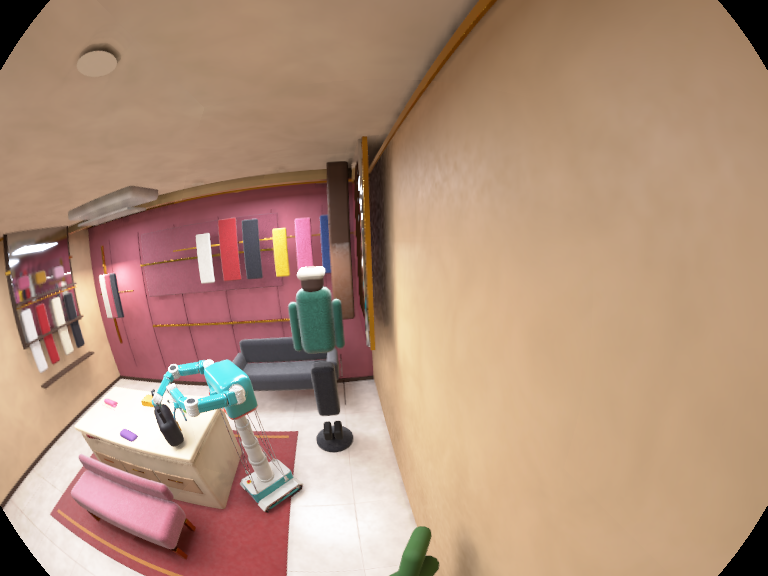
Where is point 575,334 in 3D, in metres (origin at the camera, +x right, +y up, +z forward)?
(0.336, -0.081, 0.377)

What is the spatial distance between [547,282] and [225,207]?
149.95 inches

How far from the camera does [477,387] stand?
75.4cm

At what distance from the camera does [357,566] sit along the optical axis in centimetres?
121.5

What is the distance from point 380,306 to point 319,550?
7.904 ft

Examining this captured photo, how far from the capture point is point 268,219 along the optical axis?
321.9 centimetres

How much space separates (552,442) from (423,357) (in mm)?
928

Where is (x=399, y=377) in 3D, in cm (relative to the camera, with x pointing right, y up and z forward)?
(12.0, -69.5, 198.3)

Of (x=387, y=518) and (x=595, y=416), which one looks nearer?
(x=595, y=416)

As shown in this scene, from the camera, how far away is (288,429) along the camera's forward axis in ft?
9.32

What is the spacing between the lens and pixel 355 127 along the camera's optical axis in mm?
1541

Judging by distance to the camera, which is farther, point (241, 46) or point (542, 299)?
point (241, 46)

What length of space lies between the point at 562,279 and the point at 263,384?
3.42m

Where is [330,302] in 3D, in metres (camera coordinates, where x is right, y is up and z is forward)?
(-0.468, -0.127, 2.293)

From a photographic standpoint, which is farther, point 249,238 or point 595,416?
point 249,238

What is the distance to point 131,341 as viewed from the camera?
3169mm

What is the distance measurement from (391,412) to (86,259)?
223.70 inches

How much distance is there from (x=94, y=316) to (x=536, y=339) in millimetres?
6044

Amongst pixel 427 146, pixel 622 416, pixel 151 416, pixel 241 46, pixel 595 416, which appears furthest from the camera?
pixel 151 416

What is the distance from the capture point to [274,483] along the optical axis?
5.941 ft

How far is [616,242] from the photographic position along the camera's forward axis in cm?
28.1

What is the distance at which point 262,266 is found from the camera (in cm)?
334.3

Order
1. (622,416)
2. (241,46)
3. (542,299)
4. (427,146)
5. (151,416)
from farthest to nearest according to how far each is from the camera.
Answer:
(151,416), (427,146), (241,46), (542,299), (622,416)
